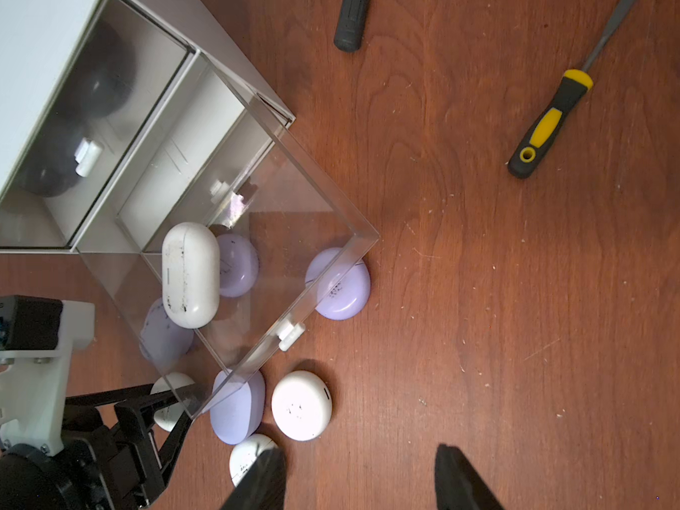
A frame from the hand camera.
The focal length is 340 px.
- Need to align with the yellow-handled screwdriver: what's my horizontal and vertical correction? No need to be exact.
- right: 11cm, up: 8cm
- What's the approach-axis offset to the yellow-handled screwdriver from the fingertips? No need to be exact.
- 15cm
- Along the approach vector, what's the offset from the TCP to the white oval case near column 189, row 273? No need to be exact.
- 13cm
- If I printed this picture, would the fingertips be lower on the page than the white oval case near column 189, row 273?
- yes
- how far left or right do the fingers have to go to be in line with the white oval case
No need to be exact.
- left: 11cm
